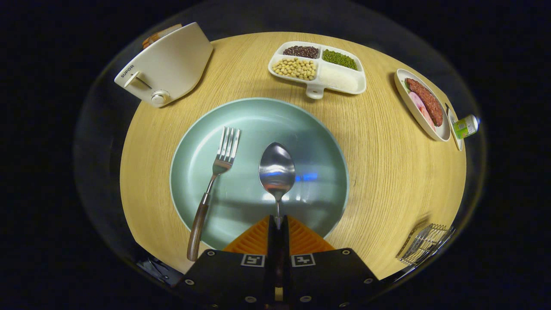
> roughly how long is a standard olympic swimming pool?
an olympic swimming pool is 50 metres long.
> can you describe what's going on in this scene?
a robot gripper is reaching over a light wooden table, with its jaws at the handle of a metal utensil on a pale green plate. other tableware, some food and a small appliance are set around the plate. the area around the table is dark.
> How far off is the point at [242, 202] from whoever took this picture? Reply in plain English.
Roughly 155 millimetres.
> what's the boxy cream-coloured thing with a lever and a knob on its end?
it's a toaster.
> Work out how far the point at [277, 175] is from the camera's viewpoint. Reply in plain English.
About 142 millimetres.
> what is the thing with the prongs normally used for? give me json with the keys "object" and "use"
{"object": "fork", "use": "picking up and eating food"}
